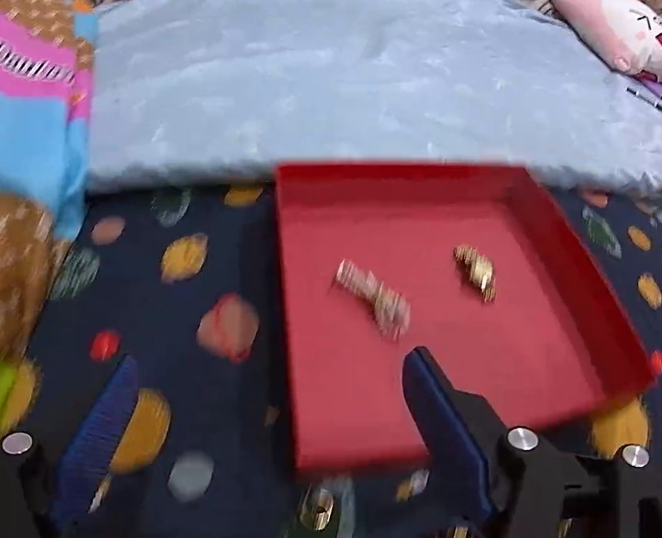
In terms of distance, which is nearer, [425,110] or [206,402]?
[206,402]

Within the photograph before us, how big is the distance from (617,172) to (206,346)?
51.1cm

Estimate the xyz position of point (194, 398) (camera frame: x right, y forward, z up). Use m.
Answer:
(-0.083, 0.250, -0.082)

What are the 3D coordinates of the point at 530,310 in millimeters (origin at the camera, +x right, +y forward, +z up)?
(163, 323, -35)

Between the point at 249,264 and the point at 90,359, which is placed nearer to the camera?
the point at 90,359

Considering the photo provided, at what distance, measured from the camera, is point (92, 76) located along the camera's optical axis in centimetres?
43.6

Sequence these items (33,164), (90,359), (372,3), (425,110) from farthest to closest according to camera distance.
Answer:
(372,3), (425,110), (33,164), (90,359)

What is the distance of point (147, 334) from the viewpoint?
10.91 inches

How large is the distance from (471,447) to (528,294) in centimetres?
29.1

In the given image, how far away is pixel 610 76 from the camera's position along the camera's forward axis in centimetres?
75.3

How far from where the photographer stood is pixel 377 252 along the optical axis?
1.151 feet

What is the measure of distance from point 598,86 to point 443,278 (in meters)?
0.67

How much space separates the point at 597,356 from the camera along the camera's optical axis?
0.935 feet

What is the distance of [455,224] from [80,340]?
1.081ft

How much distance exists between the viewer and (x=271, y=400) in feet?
0.84

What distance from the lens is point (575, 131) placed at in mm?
495

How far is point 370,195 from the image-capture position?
1.232 feet

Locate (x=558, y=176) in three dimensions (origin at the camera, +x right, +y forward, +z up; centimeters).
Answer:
(26.0, 42.9, 9.7)

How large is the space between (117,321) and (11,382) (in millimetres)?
95

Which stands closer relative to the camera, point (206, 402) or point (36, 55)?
point (206, 402)

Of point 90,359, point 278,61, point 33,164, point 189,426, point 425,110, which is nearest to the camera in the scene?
point 189,426

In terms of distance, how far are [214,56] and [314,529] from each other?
0.55m

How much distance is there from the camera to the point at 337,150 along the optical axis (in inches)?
15.18
